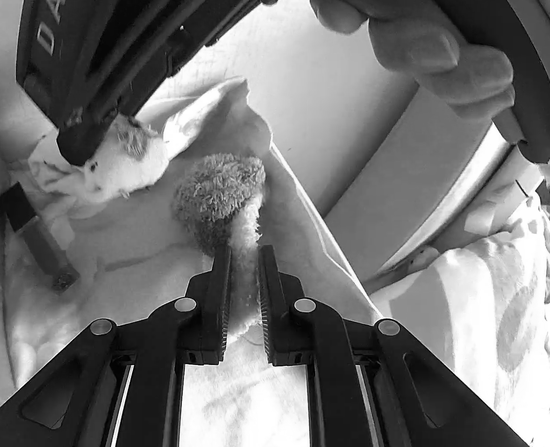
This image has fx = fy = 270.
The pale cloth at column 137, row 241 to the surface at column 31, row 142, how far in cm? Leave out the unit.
12
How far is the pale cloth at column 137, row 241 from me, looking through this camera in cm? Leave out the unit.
17
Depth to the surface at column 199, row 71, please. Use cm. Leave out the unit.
20
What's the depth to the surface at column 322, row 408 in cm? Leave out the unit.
5
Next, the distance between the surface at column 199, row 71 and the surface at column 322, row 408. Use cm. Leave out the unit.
24
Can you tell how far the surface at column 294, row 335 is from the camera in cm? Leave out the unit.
8
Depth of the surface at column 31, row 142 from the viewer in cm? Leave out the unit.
14
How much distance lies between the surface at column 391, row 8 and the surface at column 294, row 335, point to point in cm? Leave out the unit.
10
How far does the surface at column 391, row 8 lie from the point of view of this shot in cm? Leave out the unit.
6
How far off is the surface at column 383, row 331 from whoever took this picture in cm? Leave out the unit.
7
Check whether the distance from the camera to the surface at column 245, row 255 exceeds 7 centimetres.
yes
